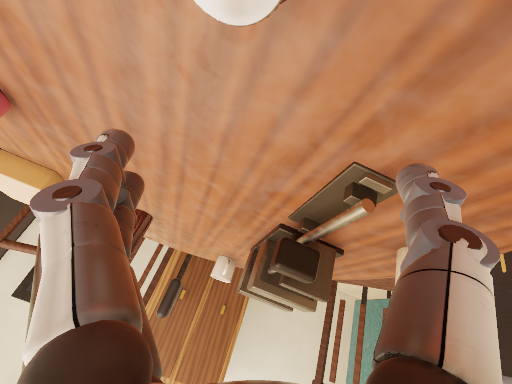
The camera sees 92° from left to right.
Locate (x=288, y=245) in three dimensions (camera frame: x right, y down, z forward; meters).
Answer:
(0.057, 0.095, 0.437)

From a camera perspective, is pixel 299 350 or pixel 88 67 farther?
pixel 299 350

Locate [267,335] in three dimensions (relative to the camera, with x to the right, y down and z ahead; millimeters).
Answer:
(157, 1957, 3369)

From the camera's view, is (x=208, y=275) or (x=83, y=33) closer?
(x=83, y=33)

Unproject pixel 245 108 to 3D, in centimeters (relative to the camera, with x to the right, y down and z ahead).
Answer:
(-1.3, -10.1, 29.9)

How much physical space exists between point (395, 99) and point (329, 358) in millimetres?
4137

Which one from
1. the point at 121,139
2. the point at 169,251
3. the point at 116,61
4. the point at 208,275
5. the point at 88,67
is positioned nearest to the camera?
the point at 121,139

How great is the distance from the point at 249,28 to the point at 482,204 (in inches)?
13.46

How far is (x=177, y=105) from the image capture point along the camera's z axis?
1.090 feet

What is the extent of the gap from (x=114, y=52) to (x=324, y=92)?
0.811 feet

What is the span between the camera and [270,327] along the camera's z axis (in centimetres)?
342.1

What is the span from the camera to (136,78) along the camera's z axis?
314 millimetres

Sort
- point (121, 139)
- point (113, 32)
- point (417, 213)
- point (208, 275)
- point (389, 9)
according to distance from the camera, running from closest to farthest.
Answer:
point (417, 213), point (121, 139), point (389, 9), point (113, 32), point (208, 275)

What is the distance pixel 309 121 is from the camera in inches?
11.22

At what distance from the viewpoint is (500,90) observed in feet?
0.652

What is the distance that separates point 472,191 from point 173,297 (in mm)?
1978

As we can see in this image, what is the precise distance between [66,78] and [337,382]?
4.310 metres

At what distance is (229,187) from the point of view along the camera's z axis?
0.480 m

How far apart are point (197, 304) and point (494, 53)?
8.887 ft

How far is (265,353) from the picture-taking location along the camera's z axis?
10.739ft

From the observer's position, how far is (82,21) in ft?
0.881

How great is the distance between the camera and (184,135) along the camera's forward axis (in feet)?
1.260

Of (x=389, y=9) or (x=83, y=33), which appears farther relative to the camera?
(x=83, y=33)
